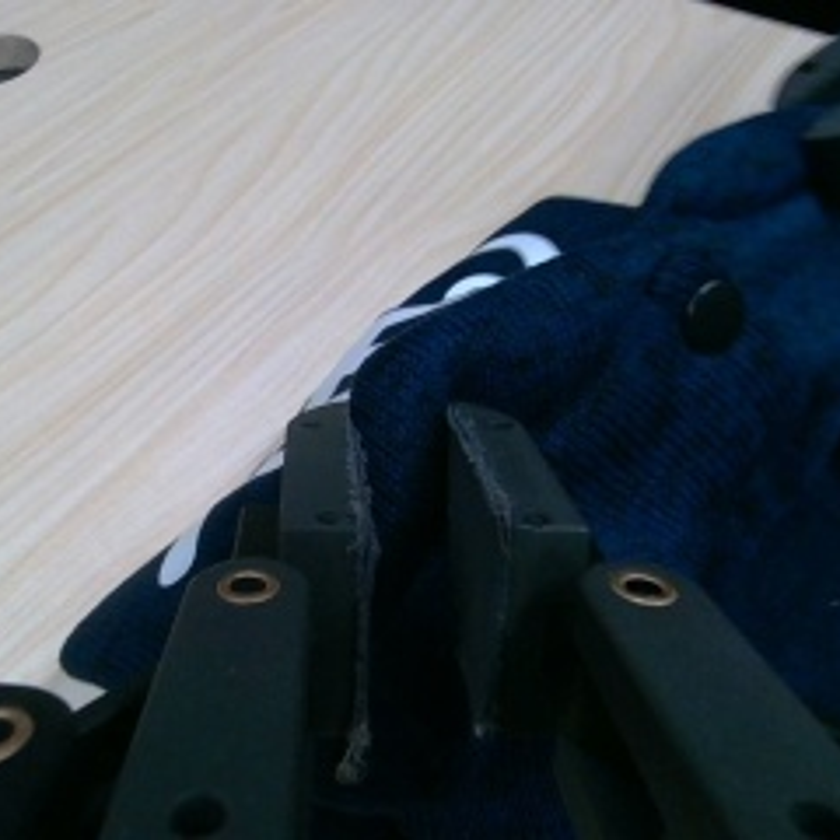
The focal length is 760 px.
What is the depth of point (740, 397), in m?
0.113
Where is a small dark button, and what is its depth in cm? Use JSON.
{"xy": [715, 306], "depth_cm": 11.2}
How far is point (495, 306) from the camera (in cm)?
9.7
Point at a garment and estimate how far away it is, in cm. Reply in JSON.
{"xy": [747, 435], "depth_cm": 11.1}
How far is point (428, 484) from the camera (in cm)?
9.4
